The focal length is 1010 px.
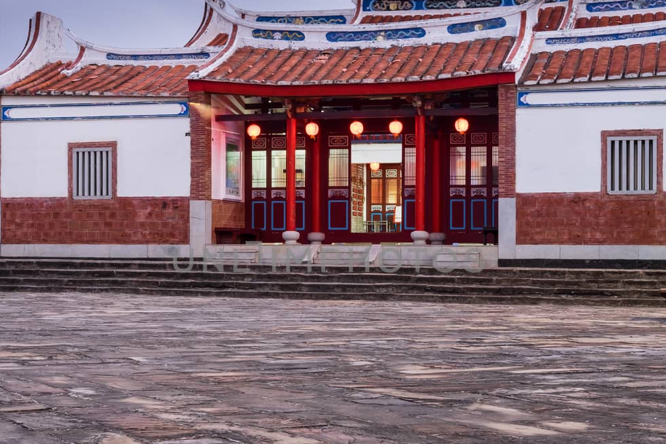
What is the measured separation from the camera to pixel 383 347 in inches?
320

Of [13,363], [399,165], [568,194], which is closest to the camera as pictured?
[13,363]

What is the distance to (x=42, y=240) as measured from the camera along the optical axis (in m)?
20.1

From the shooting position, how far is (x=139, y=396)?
5366mm

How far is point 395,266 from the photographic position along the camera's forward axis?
17.1 metres

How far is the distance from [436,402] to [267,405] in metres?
0.89

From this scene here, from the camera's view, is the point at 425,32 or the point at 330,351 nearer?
the point at 330,351

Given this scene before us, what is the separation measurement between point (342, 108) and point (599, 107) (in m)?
5.52

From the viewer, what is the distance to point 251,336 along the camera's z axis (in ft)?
29.5

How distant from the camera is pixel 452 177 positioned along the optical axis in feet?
67.2

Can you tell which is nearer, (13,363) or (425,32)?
(13,363)

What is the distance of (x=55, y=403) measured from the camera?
5.07m

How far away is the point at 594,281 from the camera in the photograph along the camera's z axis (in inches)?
613

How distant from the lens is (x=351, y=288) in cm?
1596

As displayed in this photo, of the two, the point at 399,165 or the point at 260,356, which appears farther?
the point at 399,165

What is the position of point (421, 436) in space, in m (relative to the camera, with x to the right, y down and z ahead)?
(0.38, 0.92, 4.32)

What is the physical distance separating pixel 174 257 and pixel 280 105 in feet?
14.3

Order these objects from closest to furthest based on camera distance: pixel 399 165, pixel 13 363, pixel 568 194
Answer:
pixel 13 363, pixel 568 194, pixel 399 165

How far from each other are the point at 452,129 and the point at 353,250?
3894 millimetres

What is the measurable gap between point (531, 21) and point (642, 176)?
392 cm

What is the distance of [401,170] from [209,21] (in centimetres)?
532

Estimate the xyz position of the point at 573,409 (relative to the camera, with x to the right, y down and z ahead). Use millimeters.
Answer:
(1213, 947, 5072)

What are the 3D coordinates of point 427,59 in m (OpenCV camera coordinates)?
(1.82, -3.12, 19.52)
